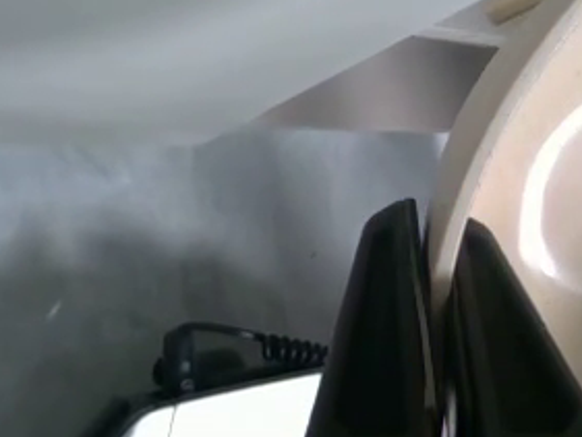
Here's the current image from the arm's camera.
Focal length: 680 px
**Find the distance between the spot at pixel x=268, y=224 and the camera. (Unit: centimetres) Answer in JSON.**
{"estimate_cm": 78.0}

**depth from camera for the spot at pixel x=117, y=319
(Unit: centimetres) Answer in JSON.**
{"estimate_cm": 70.6}

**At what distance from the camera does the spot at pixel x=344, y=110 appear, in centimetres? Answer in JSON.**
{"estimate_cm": 68.2}

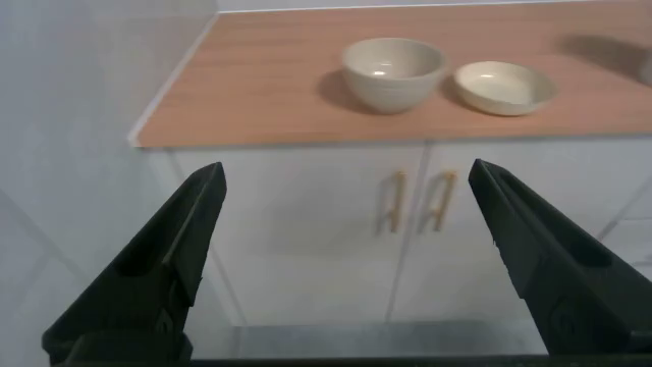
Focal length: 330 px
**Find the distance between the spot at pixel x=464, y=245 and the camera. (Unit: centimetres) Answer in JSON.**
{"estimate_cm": 66.6}

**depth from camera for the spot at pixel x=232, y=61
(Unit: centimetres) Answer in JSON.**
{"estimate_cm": 59.7}

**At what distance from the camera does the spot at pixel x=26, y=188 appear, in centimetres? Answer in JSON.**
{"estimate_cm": 31.3}

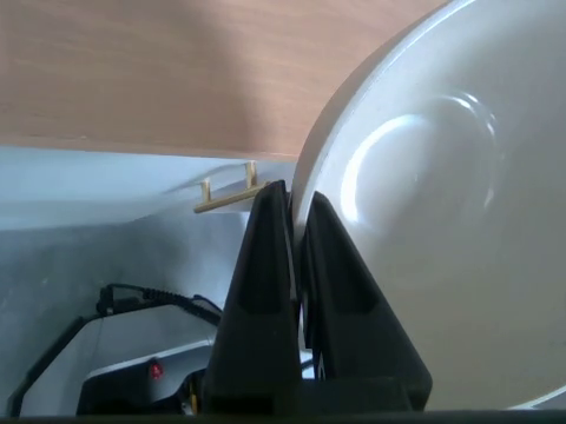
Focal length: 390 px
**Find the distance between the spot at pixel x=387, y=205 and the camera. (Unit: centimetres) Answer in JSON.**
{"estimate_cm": 15.6}

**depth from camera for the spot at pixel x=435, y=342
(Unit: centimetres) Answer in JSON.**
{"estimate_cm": 14.8}

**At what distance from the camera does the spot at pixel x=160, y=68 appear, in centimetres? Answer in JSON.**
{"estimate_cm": 18.5}

